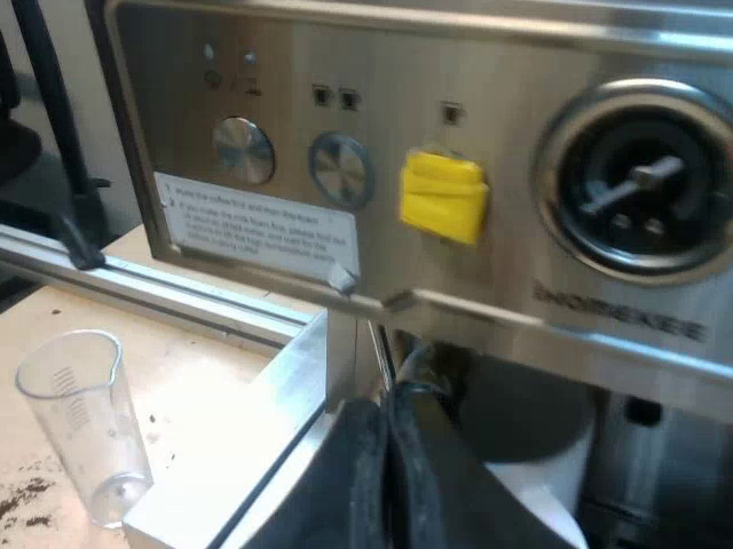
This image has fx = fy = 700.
- camera proximity pixel (296, 420) vs pixel (344, 161): pixel (344, 161)
- sensor-to-pixel (227, 206) distance: 20.8cm
- pixel (291, 241)–pixel (394, 22) distance: 7.2cm
- pixel (291, 241) distance from lens: 20.6cm
- measured distance pixel (325, 129) to pixel (344, 161): 0.9cm
- pixel (394, 22) distance to camera: 15.9cm
- pixel (325, 129) depth estimate: 18.1cm
- pixel (415, 73) observed depth: 16.4cm
